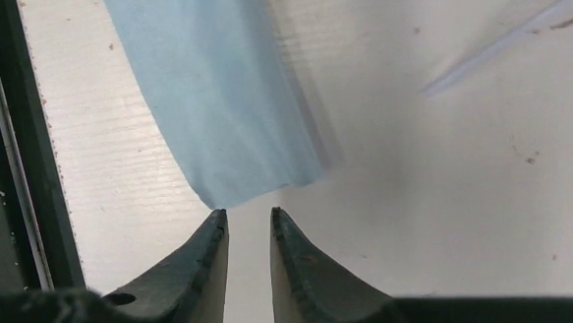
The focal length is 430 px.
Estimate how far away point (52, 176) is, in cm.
21.0
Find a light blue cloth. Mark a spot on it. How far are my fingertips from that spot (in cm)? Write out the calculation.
Where the fingertips would meet: at (248, 221), depth ~ 14.9 cm
Light blue cloth: at (186, 6), depth ~ 18.3 cm
Forward = object depth - fingertip depth = 18.3 - 14.9 = 3.4 cm
Right of the fingertips ~ -2.7 cm
Down from the fingertips ~ -8.8 cm
Total distance = sqrt(forward**2 + right**2 + down**2) = sqrt(3.4**2 + (-2.7)**2 + (-8.8)**2) = 9.8 cm
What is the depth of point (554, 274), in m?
0.18
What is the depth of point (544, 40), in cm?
16.6
